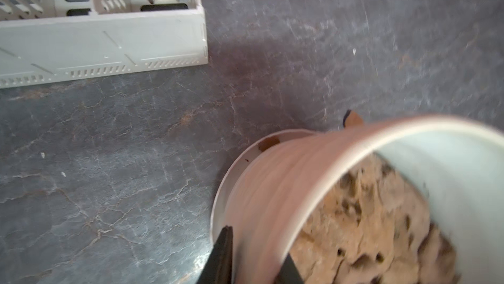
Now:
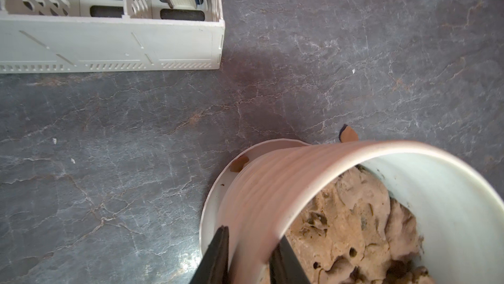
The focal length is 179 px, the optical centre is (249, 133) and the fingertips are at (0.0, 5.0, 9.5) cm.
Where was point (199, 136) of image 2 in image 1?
[192, 136]
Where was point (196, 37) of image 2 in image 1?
[175, 30]
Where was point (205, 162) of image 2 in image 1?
[201, 163]
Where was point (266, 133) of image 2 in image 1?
[264, 127]
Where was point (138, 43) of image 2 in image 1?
[114, 43]
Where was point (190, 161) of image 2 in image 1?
[185, 163]
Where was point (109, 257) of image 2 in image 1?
[109, 269]
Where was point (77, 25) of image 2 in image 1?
[40, 27]
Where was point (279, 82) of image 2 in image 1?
[274, 71]
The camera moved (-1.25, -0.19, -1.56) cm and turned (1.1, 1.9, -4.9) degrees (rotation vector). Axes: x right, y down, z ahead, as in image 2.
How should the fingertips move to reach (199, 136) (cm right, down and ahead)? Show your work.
Match in image 1: (192, 136)
Lens distortion: small
With the camera's turn undone = (192, 136) rotated by (-1.1, -1.9, 4.9) degrees = (185, 134)
Parallax in x = 185 − 199 = -14 px
Pixels from centre = 185 − 249 = -64 px
Depth = (focal length × move right − pixels from centre × move ahead) ÷ parallax = (179 × (-1.25) − (-64) × (-1.56)) ÷ (-14) = (-223.75 − 99.84) ÷ (-14) = -323.59 ÷ (-14) = 23.1 cm
Right of the camera = (x − centre x) × depth ÷ focal length = (199 − 249) × 23.1 ÷ 179 = -6.5 cm
Down from the camera = (y − centre y) × depth ÷ focal length = (136 − 133) × 23.1 ÷ 179 = 0.4 cm
Offset = (right, down, depth) − fingertips = (-6.5, 0.4, 23.1) − (0.0, 5.0, 9.5) = (-6.5, -4.6, 13.6) cm
Would closing now pinch that exact spot? no
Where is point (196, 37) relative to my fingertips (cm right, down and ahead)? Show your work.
Match in image 1: (175, 30)
Lens distortion: small
With the camera's turn undone = (175, 30) rotated by (-1.1, -1.9, 4.9) degrees = (178, 27)
Parallax in x = 178 − 196 = -18 px
Pixels from centre = 178 − 249 = -71 px
Depth = (focal length × move right − pixels from centre × move ahead) ÷ parallax = (179 × (-1.25) − (-71) × (-1.56)) ÷ (-18) = (-223.75 − 110.76) ÷ (-18) = -334.51 ÷ (-18) = 18.6 cm
Right of the camera ≈ -5.5 cm
Down from the camera ≈ -9.4 cm
Offset = (right, down, depth) − fingertips = (-5.5, -9.4, 18.6) − (0.0, 5.0, 9.5) = (-5.5, -14.4, 9.1) cm
Would closing now pinch that exact spot? no
